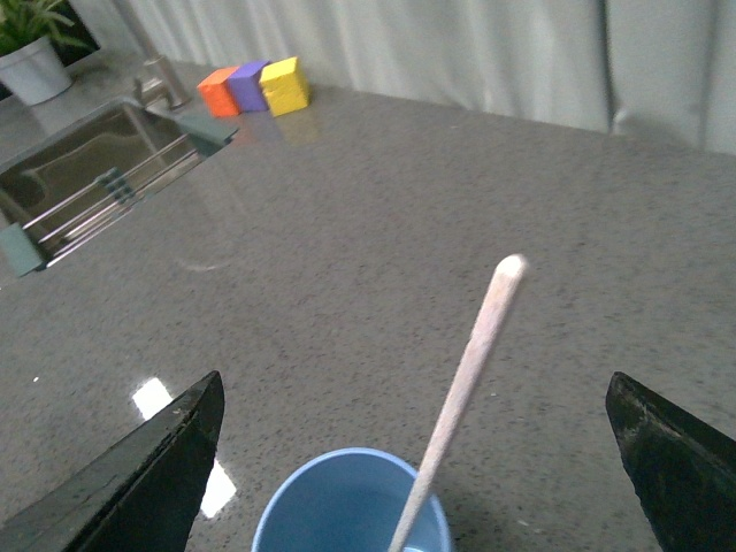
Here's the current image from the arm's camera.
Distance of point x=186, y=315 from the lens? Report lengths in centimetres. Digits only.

46.9

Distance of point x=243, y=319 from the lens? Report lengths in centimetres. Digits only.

44.0

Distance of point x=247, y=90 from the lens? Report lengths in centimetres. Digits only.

76.8

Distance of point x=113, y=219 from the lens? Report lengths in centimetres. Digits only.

69.0

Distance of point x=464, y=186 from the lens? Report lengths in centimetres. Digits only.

48.5

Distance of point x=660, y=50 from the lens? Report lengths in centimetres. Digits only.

38.4

